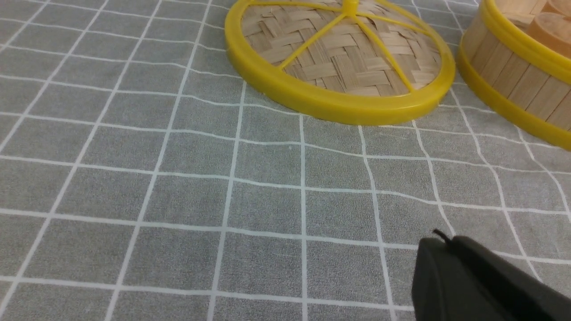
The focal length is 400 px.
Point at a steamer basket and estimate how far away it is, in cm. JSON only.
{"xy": [345, 59], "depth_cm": 34.0}
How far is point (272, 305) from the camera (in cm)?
21.2
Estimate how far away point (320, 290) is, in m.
0.22
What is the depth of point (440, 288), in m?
0.09
